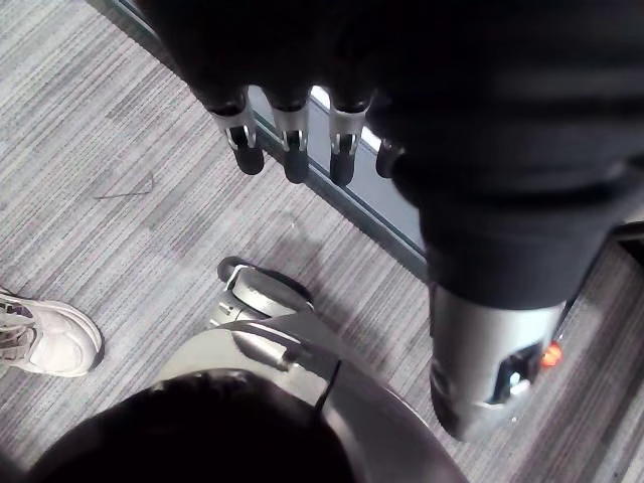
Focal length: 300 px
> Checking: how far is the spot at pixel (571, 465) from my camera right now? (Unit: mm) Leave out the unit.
604
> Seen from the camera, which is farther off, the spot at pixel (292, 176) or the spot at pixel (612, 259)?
spot at pixel (612, 259)
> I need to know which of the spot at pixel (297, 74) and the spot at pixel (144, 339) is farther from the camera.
spot at pixel (144, 339)
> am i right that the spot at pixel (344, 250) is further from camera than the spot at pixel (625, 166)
Yes.
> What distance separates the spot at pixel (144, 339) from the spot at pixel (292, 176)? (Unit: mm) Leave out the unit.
478
